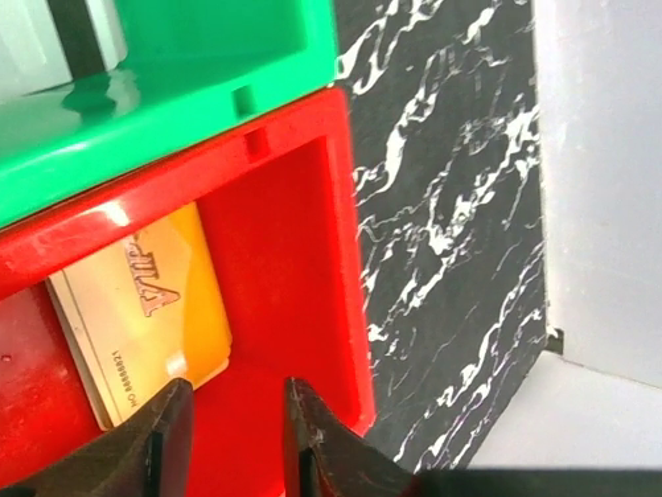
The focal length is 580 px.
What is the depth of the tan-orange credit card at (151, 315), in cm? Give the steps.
Physical size ≈ 6.0 cm
Edge pixels: (70, 347), (218, 290)
Size in pixels = √((218 − 70)² + (347 − 290)²) = 159 px
Distance from the camera = focal length × physical size ÷ size in pixels = 580 × 6.0 ÷ 159 = 21.9 cm
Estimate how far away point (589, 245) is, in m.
0.501
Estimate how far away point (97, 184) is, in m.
0.111
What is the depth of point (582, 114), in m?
0.430
